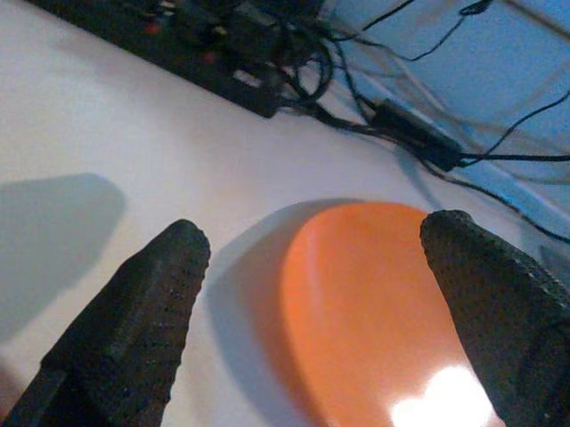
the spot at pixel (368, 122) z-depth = 49.7 centimetres.
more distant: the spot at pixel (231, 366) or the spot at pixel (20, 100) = The spot at pixel (20, 100).
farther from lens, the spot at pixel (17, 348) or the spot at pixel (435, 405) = The spot at pixel (435, 405).
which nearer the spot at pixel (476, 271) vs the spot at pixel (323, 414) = The spot at pixel (476, 271).
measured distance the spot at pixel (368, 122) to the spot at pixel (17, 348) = 46.0 centimetres.
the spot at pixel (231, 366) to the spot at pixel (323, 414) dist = 4.3 centimetres.
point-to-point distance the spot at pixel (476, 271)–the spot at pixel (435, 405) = 14.2 centimetres.
